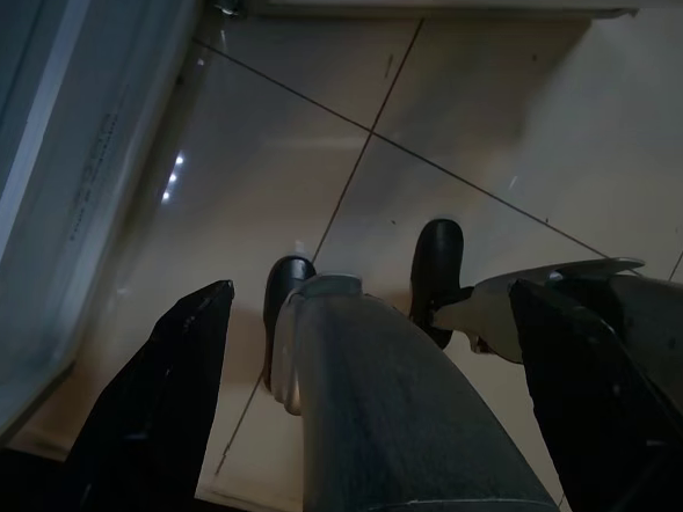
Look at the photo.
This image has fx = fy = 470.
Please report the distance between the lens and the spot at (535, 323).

~10.3 centimeters.

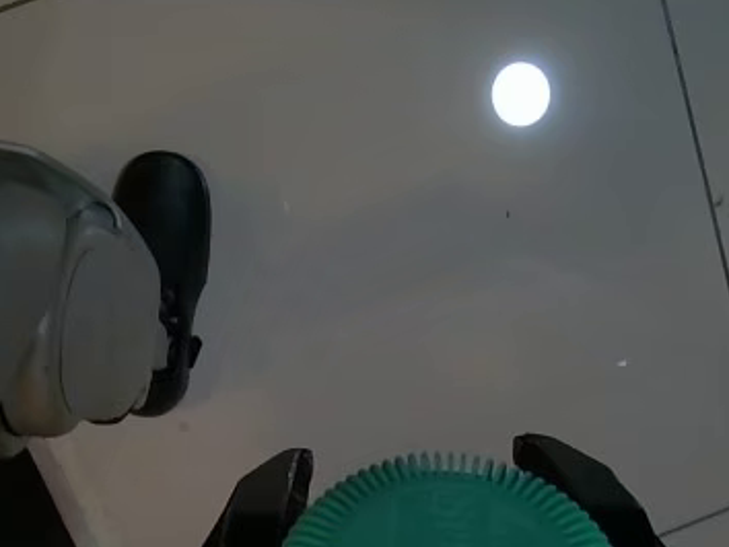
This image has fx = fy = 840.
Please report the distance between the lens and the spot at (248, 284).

~62.2 centimeters.

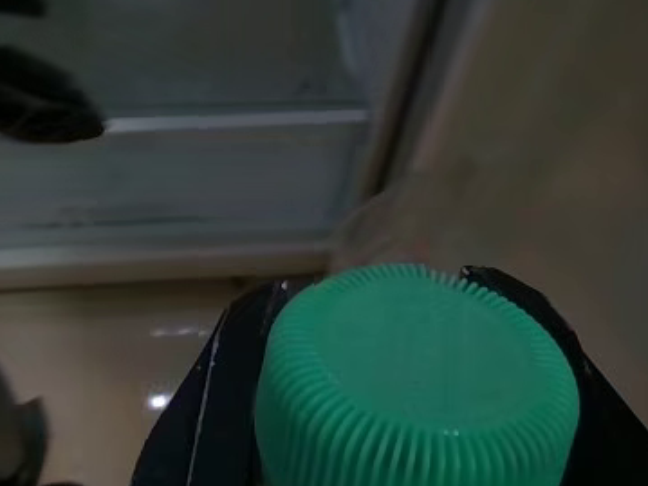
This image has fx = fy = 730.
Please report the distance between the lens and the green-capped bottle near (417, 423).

~6.4 centimeters.

